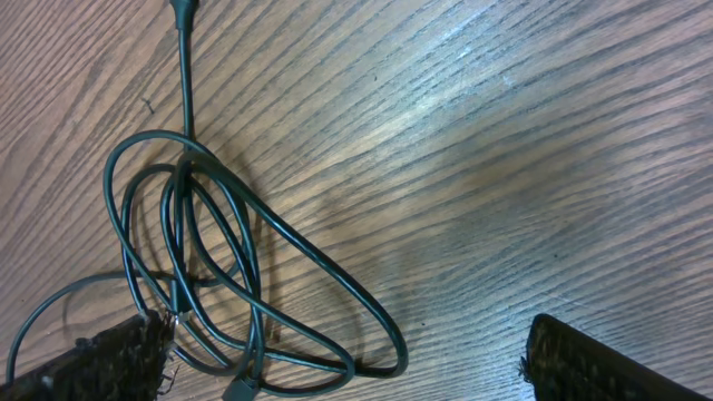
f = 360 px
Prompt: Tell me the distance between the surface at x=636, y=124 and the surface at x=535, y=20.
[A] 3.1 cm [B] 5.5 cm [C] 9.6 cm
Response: B

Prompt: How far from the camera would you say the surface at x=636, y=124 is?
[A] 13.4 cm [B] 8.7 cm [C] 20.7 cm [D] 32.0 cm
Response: A

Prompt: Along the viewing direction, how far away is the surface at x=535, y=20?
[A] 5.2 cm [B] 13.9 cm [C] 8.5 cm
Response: B

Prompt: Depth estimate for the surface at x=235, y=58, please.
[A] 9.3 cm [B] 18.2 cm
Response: B

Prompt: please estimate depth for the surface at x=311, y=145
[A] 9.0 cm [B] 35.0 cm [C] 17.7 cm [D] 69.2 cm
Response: C

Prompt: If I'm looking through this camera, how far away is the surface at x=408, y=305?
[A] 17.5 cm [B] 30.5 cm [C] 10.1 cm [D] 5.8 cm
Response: A

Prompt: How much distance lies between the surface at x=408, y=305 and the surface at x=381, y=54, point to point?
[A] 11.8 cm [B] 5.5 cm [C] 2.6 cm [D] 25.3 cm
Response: A

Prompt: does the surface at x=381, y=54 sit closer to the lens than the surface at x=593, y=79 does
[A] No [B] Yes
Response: A

